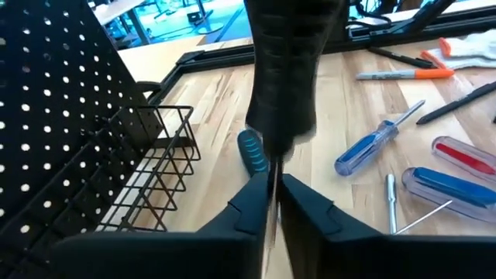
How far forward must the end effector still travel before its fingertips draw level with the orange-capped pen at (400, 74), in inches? 12.5 inches forward.
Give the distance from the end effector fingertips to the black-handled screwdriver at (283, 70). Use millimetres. Roughly 53 millimetres.
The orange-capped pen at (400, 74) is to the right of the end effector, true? yep
